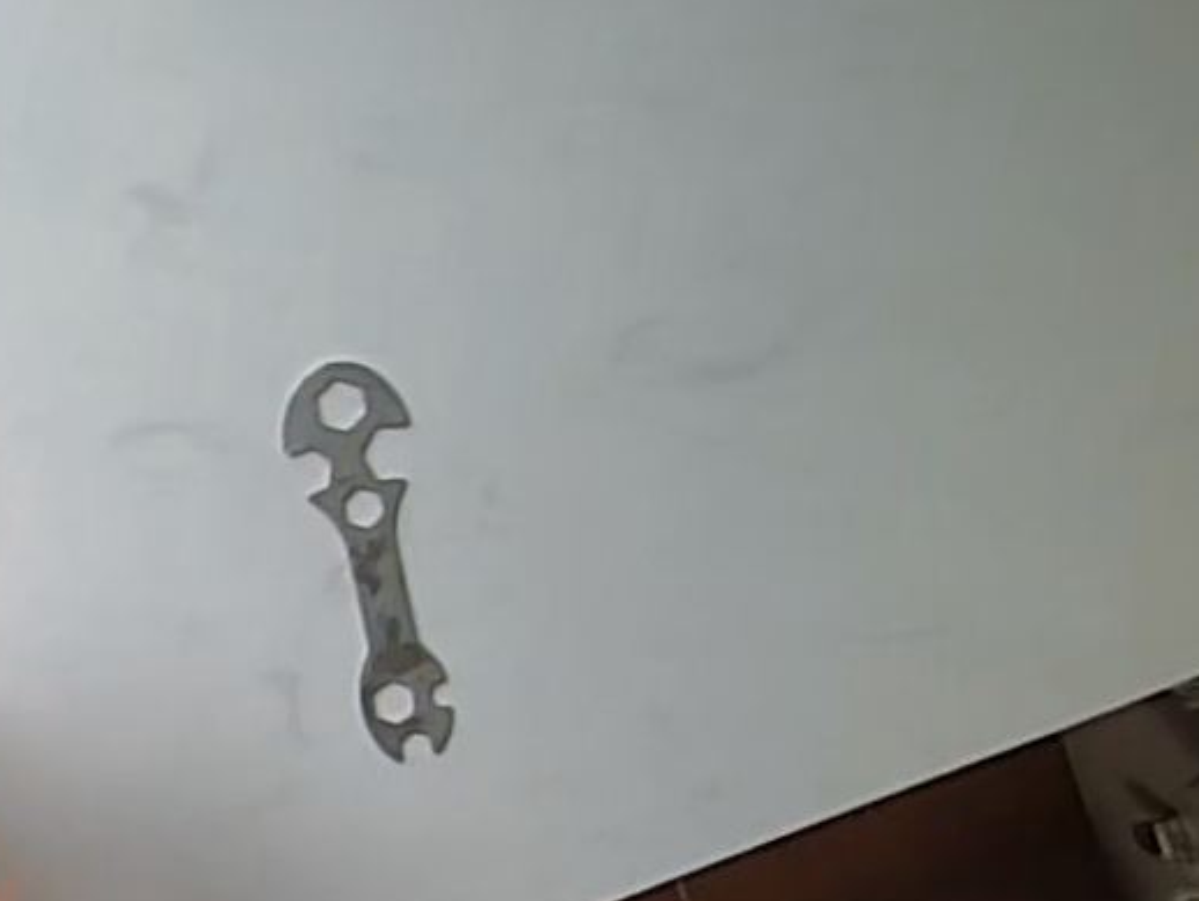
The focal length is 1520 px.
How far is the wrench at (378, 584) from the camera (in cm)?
49.1
